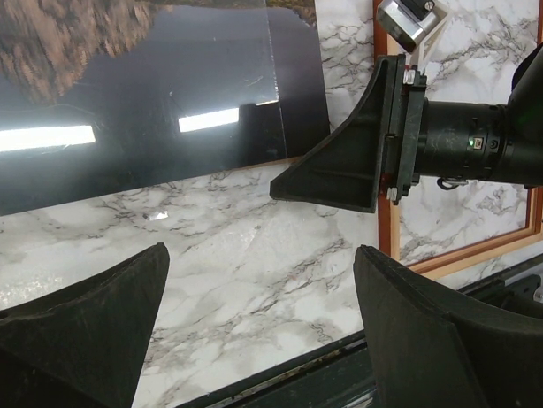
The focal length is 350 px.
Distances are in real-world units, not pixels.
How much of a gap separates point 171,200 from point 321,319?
20.8cm

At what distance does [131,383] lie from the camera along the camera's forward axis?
0.363 feet

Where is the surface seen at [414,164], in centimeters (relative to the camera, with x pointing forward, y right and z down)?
(23.6, 9.8, -2.7)

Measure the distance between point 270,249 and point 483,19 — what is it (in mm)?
401

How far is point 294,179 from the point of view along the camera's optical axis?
0.847ft

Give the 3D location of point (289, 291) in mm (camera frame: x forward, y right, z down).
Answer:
(352, 19, 89)

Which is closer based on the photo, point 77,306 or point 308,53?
point 77,306

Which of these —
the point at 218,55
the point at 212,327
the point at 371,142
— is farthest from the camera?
the point at 212,327

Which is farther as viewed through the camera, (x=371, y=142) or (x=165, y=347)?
(x=165, y=347)

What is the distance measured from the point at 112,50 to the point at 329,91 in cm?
19.5

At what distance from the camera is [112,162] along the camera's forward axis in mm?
262

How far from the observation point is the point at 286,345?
0.358 metres

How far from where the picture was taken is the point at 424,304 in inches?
3.24

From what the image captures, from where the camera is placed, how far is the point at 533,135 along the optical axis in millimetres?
208

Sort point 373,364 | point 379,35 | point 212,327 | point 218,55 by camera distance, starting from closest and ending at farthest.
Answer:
1. point 373,364
2. point 218,55
3. point 212,327
4. point 379,35

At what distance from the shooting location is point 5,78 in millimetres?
228

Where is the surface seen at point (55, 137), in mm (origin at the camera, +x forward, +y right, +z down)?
(244, -151, -46)

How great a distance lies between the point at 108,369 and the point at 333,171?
0.188 metres

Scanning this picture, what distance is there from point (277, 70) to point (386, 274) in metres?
0.251

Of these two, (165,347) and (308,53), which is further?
(308,53)

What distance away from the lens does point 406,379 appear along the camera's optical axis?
0.299 ft

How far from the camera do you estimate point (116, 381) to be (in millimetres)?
100

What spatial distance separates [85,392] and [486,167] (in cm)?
25.9
